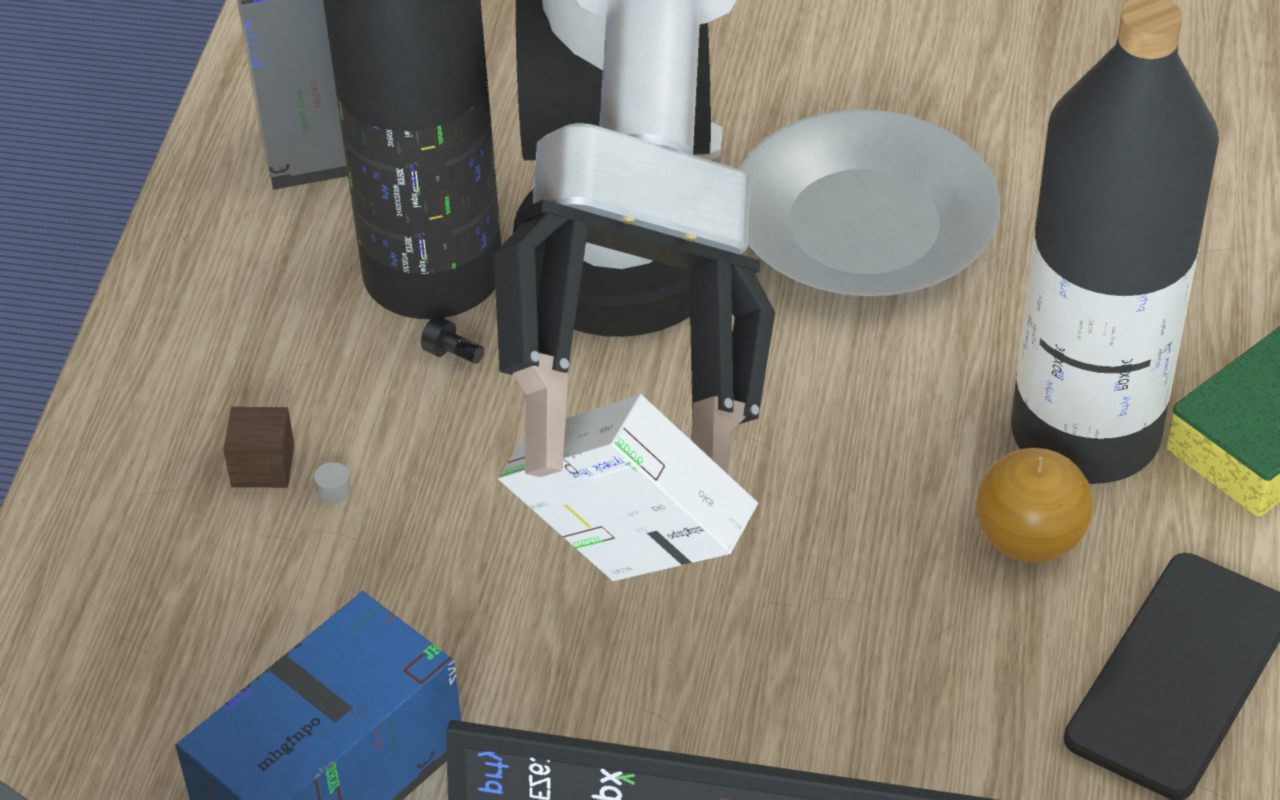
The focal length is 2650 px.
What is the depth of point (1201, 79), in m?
1.75
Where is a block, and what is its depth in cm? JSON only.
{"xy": [259, 447], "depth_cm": 150.8}
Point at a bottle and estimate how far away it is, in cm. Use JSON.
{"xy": [1115, 251], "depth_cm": 138.1}
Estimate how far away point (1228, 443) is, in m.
1.49
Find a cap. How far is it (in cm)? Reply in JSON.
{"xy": [332, 482], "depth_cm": 151.5}
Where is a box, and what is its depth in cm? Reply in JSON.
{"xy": [634, 492], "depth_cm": 112.6}
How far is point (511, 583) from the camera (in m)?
1.48
